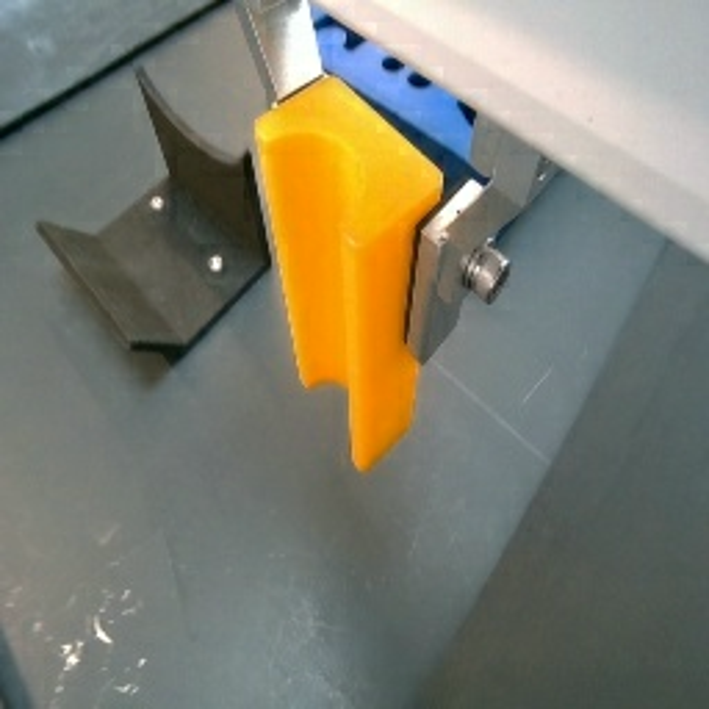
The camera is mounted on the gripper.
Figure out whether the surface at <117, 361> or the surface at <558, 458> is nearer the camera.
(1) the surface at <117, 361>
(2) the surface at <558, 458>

2

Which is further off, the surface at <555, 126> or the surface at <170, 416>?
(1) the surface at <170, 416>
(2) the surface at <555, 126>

1

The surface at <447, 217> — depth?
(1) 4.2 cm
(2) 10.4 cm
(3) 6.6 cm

2

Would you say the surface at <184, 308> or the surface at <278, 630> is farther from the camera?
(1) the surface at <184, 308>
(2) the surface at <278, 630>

1

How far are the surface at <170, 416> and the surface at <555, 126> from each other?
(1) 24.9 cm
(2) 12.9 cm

1

